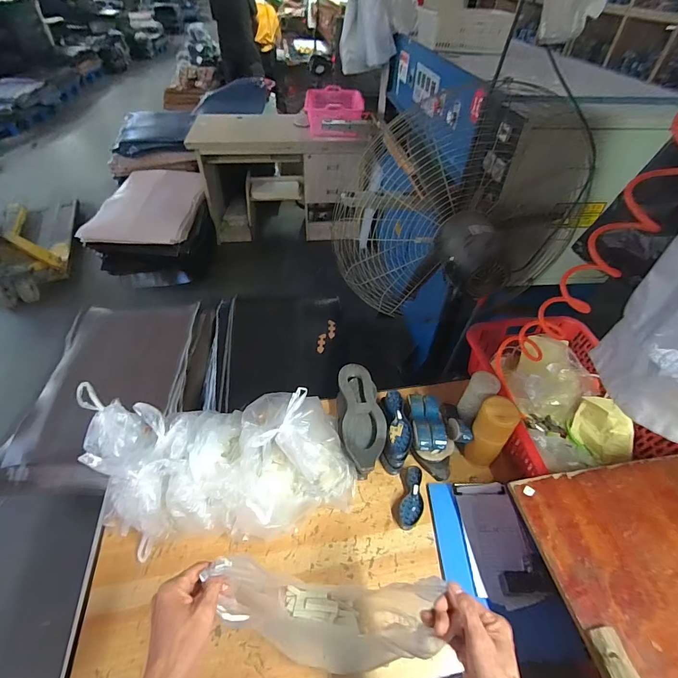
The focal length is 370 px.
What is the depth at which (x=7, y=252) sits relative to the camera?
214.7 cm

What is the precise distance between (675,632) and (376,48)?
250.5cm

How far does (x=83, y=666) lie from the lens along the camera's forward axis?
2.098ft

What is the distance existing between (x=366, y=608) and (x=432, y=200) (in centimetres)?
87.2

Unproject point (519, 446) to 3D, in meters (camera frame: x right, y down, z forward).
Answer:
(0.421, 0.250, 0.854)

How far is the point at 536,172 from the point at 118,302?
242.0 centimetres

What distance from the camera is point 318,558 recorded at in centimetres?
75.9

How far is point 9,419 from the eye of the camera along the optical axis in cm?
183.8

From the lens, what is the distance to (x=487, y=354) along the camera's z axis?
1000mm

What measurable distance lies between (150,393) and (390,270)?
1.286m

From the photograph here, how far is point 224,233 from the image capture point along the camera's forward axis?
8.980 ft

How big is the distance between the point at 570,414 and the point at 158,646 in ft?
3.129

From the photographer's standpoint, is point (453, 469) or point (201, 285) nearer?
point (453, 469)

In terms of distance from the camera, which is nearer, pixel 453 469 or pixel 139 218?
pixel 453 469

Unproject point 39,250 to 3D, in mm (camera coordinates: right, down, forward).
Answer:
(-1835, -541, 2249)

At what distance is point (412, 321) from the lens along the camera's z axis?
1.909m

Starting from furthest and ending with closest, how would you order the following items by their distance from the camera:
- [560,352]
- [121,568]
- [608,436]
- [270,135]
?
[270,135] → [560,352] → [608,436] → [121,568]

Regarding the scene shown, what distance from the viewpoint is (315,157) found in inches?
96.75

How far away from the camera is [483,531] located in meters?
0.778

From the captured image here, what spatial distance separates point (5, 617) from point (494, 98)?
2.257 m

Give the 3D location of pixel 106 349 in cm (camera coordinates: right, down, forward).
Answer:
(-103.4, 4.6, 162.7)

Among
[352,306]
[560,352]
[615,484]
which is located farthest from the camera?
[352,306]

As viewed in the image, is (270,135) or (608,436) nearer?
(608,436)
